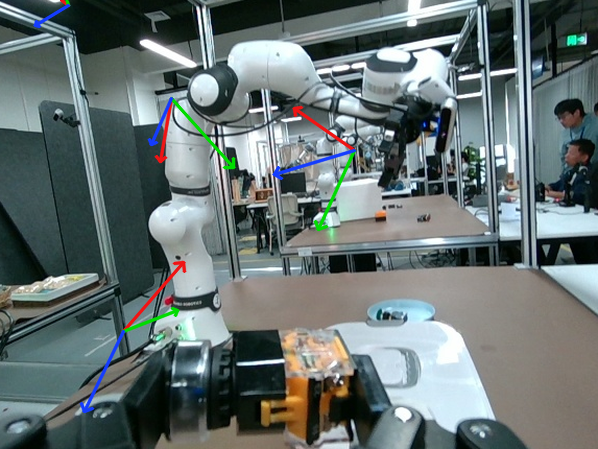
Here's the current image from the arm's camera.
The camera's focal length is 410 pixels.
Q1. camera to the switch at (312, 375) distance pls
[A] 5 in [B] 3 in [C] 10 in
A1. [A] 5 in

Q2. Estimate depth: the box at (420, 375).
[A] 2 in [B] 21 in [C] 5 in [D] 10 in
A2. [B] 21 in

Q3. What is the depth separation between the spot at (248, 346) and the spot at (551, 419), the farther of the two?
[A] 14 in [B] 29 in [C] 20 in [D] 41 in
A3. [C] 20 in

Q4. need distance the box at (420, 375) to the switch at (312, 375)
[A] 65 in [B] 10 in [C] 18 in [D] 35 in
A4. [C] 18 in

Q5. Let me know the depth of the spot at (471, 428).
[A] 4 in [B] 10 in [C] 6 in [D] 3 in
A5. [A] 4 in

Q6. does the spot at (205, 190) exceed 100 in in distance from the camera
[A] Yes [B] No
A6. [B] No

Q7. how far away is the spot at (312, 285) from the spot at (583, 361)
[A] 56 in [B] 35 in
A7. [B] 35 in

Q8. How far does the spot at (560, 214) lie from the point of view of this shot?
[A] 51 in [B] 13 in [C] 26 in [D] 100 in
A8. [D] 100 in

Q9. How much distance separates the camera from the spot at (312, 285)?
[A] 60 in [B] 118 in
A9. [A] 60 in

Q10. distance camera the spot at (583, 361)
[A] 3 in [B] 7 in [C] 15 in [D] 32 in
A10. [D] 32 in

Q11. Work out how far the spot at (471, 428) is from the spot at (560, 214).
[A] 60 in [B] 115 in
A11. [B] 115 in

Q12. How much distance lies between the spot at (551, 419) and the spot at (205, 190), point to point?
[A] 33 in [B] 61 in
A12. [A] 33 in

